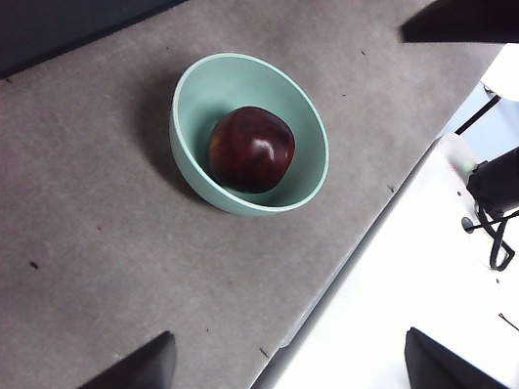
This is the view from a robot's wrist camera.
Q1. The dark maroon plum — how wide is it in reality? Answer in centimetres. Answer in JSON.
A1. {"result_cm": 5.9}

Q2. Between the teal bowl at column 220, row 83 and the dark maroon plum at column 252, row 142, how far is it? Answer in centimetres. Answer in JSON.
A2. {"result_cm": 6.3}

